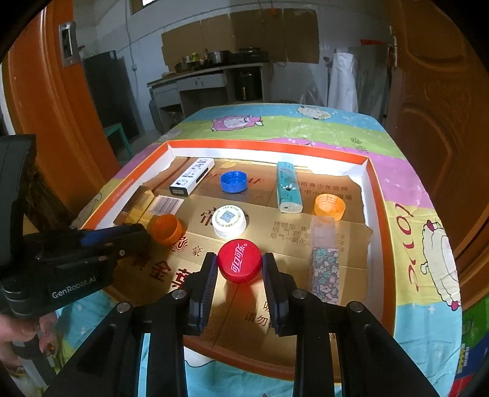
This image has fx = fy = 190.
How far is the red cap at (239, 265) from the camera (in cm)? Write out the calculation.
Physical size ≈ 3.0 cm
Edges: (239, 238), (239, 283)
Size in pixels = 283 - 238 = 45 px
Distance from the camera = focal length * physical size / size in pixels = 190 * 3.0 / 45 = 12.7 cm
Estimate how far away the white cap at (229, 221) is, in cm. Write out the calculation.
Physical size ≈ 2.9 cm
Edges: (213, 227), (245, 217)
Size in pixels = sqrt((245 - 213)^2 + (227 - 217)^2) = 34 px
Distance from the camera = focal length * physical size / size in pixels = 190 * 2.9 / 34 = 16.2 cm
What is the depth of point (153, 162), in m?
0.263
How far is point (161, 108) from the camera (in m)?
1.743
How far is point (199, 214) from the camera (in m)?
0.191
